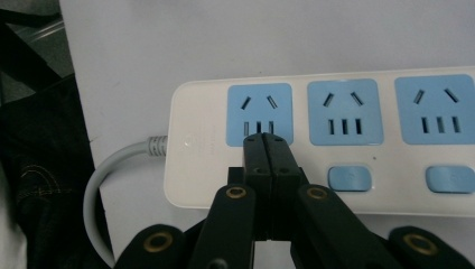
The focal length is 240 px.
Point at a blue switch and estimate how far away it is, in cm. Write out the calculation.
Position in the image: (449, 179)
Edge pixels: (450, 166), (450, 192)
Span in pixels = 192 − 166 = 26 px
True span ≈ 1.1 cm
Distance from the camera = focal length × true span ÷ span in pixels = 240 × 1.1 ÷ 26 = 10.2 cm
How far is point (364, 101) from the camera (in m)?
0.120
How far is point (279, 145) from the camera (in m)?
0.089
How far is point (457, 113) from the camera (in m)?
0.112
